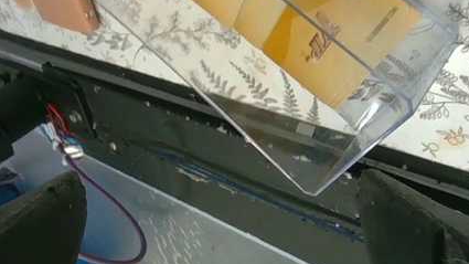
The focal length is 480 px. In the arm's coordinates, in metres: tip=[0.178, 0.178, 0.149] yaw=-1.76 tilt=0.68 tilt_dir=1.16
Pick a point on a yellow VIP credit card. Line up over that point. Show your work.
Yellow VIP credit card: pixel (366, 18)
Where the gripper would land: (400, 1)
Gap right in the picture ~ -0.014 m
Gap up in the picture ~ -0.014 m
Picture right, in the arm's axes = (cos(yaw), sin(yaw)) = (cos(-1.76), sin(-1.76)) = (-0.188, -0.982)
Picture up, in the arm's axes = (-sin(yaw), cos(yaw)) = (0.982, -0.188)
Move = gap right * picture right + gap up * picture up = -0.014 * (-0.188, -0.982) + (-0.014) * (0.982, -0.188) = (-0.011, 0.016) m
New position = tip + move = (0.178, 0.178) + (-0.011, 0.016) = (0.167, 0.194) m
Distance to move = sqrt((-0.011)**2 + 0.016**2) = 0.019 m
Already lined up (within 0.02 m)? 0.019 < 0.02, so yes
